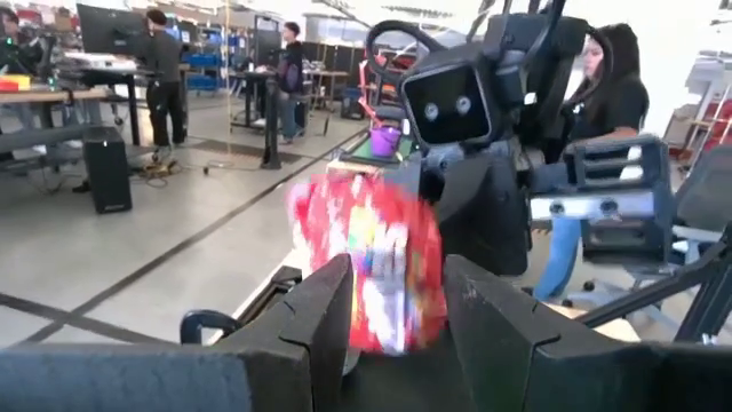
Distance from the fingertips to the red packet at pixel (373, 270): 1 inch.
